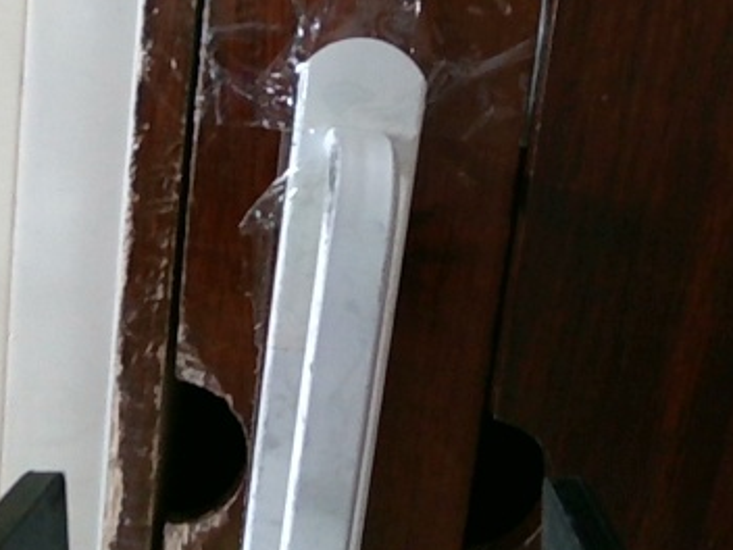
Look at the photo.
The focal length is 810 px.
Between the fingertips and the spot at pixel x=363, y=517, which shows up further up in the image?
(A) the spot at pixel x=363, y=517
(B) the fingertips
B
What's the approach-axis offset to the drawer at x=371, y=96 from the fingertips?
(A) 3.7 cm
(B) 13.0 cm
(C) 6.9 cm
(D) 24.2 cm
A
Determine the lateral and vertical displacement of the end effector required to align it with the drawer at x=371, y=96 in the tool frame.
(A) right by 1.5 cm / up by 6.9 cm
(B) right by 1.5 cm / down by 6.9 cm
A
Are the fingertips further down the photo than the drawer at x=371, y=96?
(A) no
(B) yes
B
